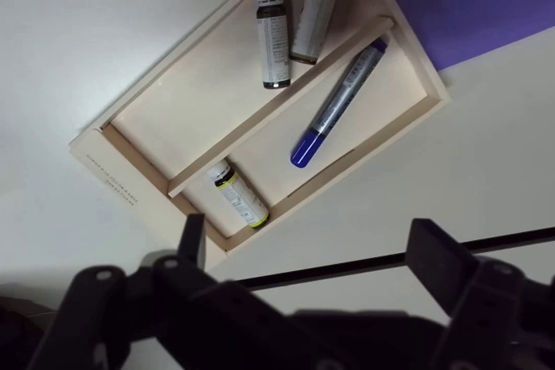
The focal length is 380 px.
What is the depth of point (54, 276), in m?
0.42
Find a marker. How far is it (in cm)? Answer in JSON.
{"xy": [363, 65], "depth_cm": 31.4}
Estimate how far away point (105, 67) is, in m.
0.33
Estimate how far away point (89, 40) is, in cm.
32.1
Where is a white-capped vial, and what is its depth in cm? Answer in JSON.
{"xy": [301, 50], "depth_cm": 30.6}
